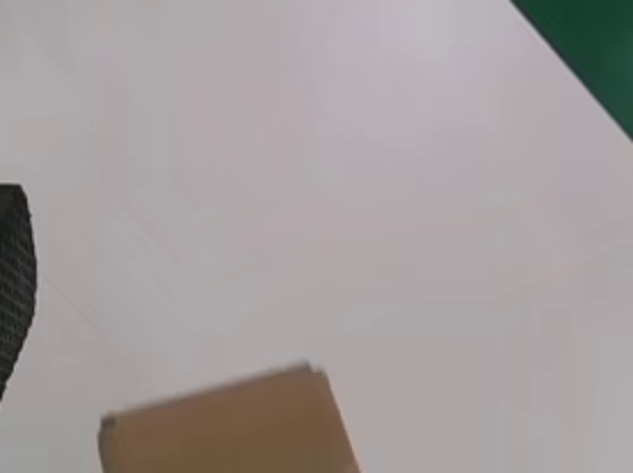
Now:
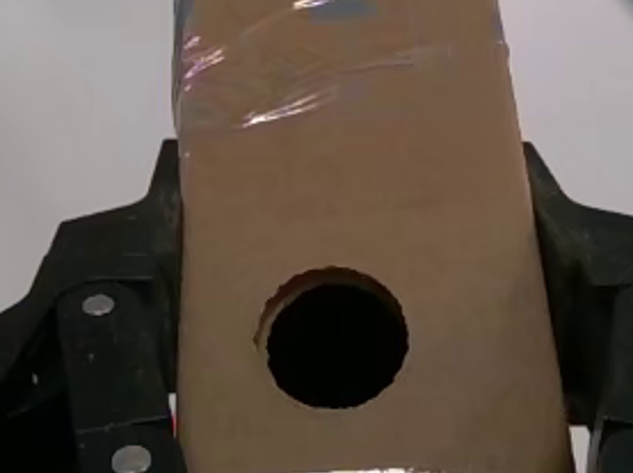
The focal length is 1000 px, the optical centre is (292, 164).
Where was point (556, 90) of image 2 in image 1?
[478, 142]
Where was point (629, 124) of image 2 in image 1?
[552, 175]
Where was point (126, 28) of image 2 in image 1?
[36, 89]
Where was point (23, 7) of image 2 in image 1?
out of view
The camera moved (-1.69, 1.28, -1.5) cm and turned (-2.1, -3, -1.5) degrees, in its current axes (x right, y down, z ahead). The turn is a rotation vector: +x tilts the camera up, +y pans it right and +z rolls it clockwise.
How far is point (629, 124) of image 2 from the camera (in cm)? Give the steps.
In image 1: (552, 175)
Lens distortion: small
Corrected for the turn = (552, 175) rotated by (2.1, 3, 1.5) degrees = (609, 146)
Parallax in y = 146 - 124 = 22 px
Pixels from centre = 146 - 164 = -18 px
Depth = (focal length · move down - pixels from centre · move ahead) / parallax = (1000 · 1.28 - (-18) · (-1.5)) / 22 = (1280 - 27) / 22 = 1253 / 22 = 57.0 cm
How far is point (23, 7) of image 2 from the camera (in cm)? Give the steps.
In image 1: out of view, so can't triangulate
Estimated depth ≈ 57.9 cm
